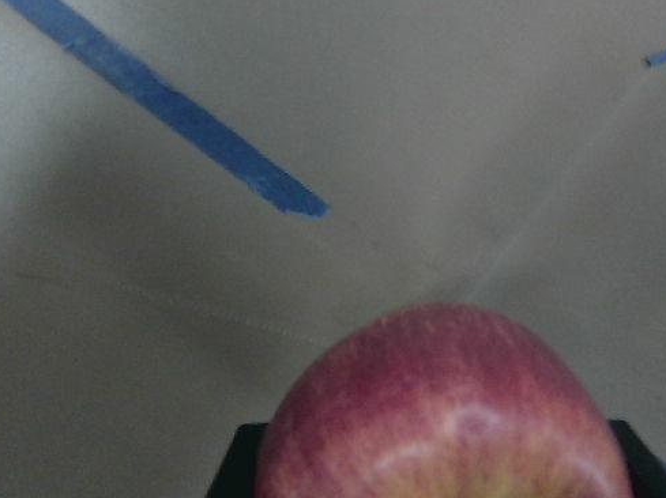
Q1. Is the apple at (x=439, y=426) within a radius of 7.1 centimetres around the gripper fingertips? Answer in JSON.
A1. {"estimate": true}

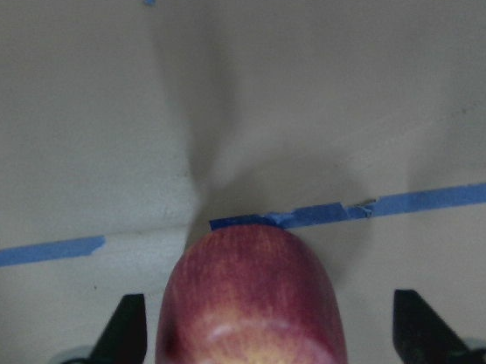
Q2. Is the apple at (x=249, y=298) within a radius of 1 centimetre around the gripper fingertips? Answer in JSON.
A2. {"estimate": false}

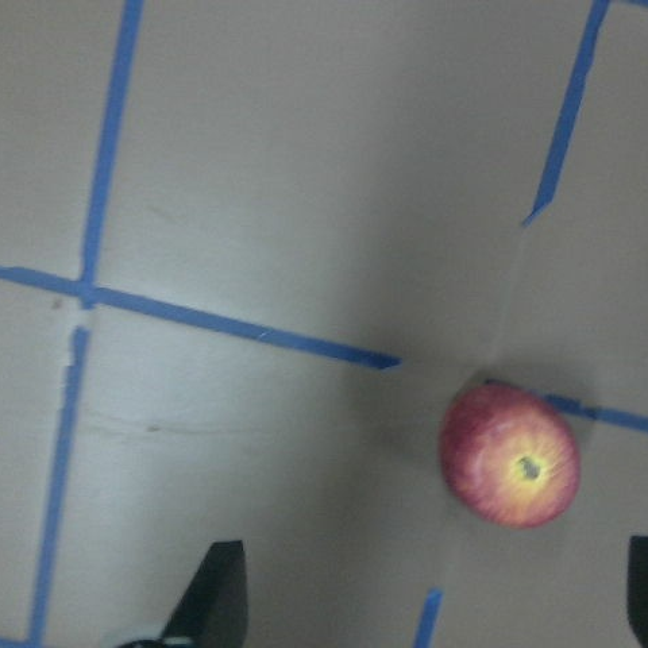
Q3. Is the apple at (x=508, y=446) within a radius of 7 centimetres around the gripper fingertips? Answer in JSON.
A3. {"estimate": false}

